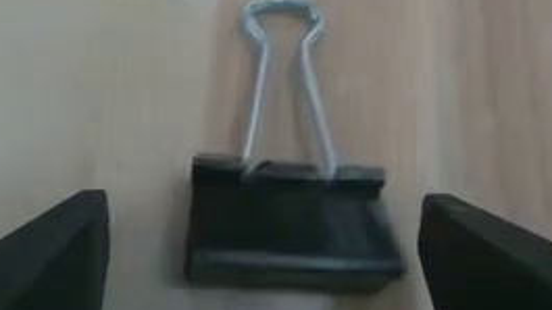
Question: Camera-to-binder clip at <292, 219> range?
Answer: It's about 11.5 cm away.

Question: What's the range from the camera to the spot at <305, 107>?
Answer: It's 12.8 cm away.

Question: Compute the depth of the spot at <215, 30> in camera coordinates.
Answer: 12.9 cm.

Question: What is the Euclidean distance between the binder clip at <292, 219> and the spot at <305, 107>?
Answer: 2.4 cm or so.

